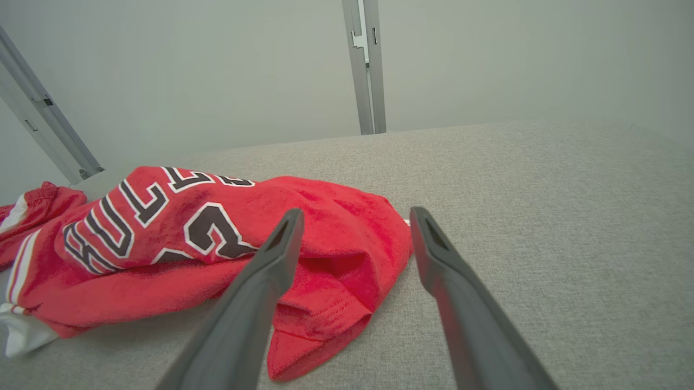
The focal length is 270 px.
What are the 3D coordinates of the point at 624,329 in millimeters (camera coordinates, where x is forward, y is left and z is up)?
(162, -177, -87)

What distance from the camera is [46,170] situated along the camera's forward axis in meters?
0.749

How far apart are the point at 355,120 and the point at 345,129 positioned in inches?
1.66

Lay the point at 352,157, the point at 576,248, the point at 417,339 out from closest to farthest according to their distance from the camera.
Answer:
the point at 417,339 < the point at 576,248 < the point at 352,157

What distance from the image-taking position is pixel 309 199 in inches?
8.54

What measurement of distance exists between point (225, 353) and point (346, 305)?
135 millimetres

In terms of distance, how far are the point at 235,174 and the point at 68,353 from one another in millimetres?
257

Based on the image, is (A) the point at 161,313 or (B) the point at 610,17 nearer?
(A) the point at 161,313

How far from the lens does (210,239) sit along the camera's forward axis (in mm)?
189

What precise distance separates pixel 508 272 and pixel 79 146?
1.237 m

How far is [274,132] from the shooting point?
0.797 meters

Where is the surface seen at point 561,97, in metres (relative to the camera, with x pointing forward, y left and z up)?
(0.661, -0.541, 0.243)

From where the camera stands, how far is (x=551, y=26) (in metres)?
0.580

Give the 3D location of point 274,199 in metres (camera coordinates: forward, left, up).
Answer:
(0.208, 0.057, -0.005)

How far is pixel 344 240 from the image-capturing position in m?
0.195

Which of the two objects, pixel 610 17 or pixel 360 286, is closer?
pixel 360 286

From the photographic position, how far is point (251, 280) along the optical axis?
73mm

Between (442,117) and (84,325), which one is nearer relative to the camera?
(84,325)

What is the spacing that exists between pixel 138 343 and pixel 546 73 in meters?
0.882

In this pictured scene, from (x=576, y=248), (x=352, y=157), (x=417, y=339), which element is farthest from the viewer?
(x=352, y=157)

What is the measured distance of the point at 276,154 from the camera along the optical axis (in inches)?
17.48

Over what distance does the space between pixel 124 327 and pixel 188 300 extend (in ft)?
0.301

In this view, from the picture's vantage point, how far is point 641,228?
0.219 m
